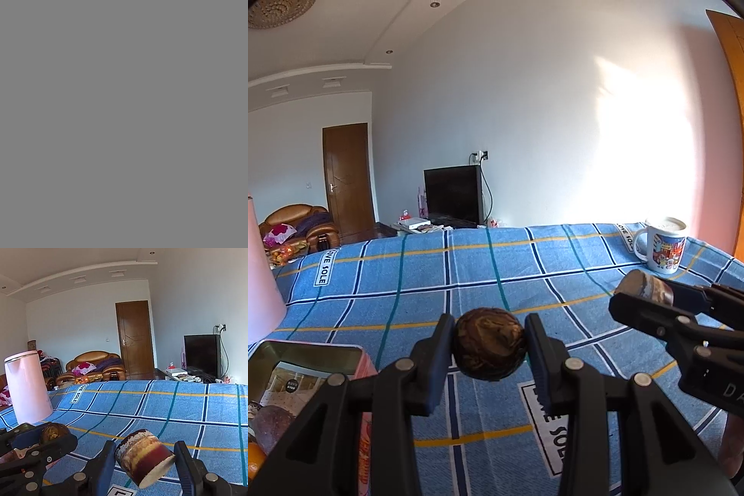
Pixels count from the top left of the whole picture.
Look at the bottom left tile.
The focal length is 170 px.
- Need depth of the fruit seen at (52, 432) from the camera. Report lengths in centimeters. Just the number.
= 15.1
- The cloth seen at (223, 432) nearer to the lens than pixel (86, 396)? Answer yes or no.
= yes
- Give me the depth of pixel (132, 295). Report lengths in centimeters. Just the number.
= 427.5
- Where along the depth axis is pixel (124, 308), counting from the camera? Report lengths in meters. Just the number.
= 4.338
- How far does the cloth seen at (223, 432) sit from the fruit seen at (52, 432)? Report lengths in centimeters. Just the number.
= 28.6
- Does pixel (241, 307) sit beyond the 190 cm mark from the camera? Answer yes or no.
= no
